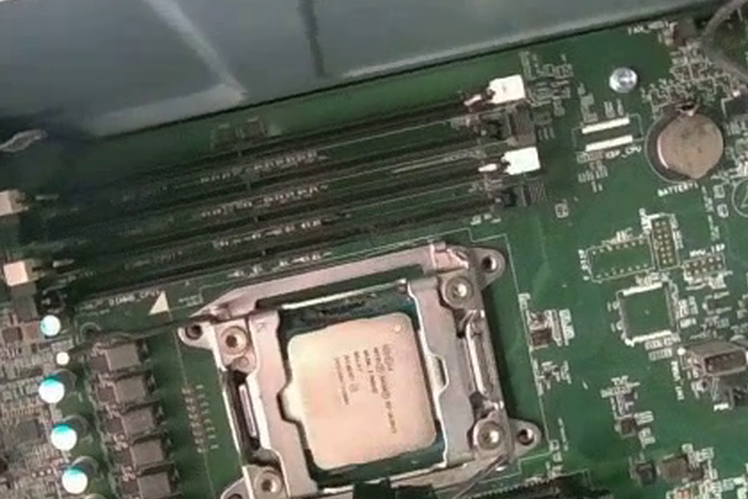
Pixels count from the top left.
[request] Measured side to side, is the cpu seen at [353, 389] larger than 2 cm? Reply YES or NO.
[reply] YES
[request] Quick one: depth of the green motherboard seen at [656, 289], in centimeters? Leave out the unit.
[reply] 22.3
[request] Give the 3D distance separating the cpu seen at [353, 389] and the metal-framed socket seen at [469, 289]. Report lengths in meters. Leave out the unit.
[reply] 0.047
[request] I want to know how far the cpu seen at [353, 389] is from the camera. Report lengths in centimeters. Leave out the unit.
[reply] 21.5
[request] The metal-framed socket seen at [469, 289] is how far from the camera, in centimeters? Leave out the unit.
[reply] 21.5
